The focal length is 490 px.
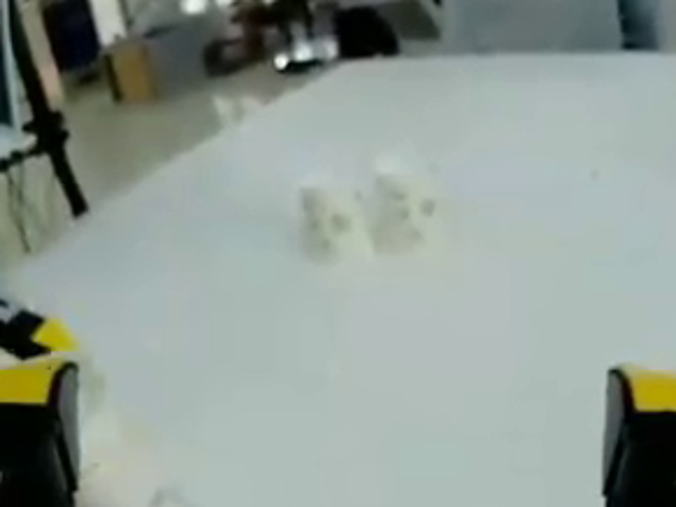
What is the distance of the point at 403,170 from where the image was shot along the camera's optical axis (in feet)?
1.490

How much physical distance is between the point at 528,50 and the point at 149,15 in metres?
5.356

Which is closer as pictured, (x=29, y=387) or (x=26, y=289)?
(x=29, y=387)

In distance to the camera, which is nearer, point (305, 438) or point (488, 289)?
point (305, 438)

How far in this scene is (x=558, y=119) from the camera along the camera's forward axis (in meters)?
0.666

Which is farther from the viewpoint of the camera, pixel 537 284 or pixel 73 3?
pixel 73 3

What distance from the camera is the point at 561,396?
0.297 meters

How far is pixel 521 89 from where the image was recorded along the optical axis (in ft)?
2.666

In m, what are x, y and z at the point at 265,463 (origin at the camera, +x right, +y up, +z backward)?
(-0.047, -0.142, -0.307)

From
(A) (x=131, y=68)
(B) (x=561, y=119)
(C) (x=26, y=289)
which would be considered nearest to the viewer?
(C) (x=26, y=289)

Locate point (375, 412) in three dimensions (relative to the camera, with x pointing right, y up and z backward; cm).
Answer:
(2.5, -11.1, -32.8)

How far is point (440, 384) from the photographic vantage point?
33.6 centimetres

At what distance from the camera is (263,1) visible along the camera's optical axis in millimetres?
5328

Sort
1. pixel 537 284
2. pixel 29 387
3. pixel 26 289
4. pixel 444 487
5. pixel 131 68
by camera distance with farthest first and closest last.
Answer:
1. pixel 131 68
2. pixel 26 289
3. pixel 537 284
4. pixel 444 487
5. pixel 29 387

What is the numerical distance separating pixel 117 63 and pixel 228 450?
5770 mm

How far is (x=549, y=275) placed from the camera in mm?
399

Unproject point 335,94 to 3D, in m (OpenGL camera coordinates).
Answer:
(-0.005, 0.341, -1.023)

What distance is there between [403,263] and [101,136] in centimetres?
480.3

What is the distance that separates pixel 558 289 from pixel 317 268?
0.230 meters

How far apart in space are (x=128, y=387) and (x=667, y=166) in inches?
24.11

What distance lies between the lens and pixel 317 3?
16.702ft

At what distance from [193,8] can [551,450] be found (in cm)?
607.8

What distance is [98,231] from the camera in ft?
2.192
